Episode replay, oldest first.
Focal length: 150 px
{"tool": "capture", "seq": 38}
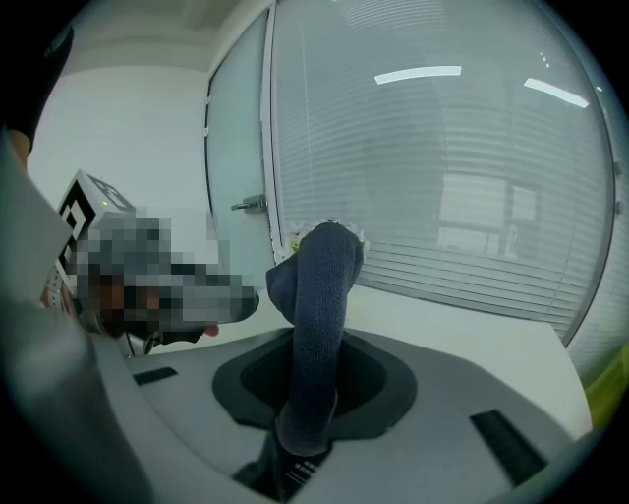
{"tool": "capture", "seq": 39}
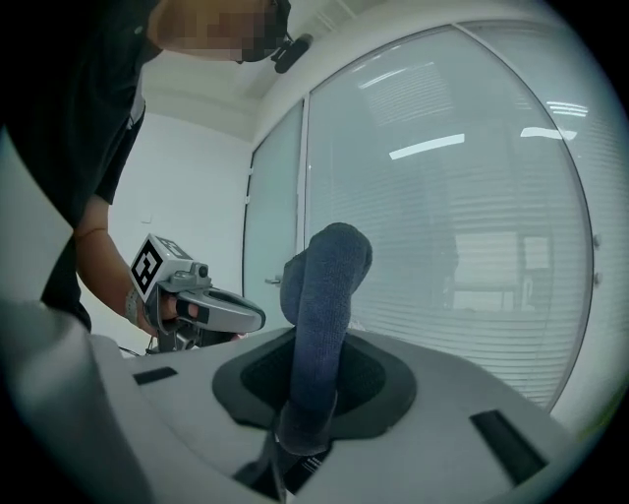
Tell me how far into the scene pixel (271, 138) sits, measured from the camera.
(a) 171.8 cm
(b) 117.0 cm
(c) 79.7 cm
b
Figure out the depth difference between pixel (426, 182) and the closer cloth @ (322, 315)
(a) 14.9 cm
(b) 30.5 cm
b
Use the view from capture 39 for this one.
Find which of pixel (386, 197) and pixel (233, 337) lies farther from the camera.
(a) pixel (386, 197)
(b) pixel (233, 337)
a
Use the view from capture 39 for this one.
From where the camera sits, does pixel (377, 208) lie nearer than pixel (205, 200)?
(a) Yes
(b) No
a
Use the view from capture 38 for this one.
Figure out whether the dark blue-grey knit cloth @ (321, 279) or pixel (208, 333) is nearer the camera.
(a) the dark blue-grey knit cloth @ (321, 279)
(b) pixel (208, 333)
a
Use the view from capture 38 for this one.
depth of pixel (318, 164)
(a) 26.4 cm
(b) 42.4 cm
b
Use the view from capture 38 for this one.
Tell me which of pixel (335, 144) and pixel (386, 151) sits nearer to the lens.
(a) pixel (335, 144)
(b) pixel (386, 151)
b
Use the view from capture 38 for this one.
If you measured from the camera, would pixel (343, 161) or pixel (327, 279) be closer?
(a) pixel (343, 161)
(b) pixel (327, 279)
b
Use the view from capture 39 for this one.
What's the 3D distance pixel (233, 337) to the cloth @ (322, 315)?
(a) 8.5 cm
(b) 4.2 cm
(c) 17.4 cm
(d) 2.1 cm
c
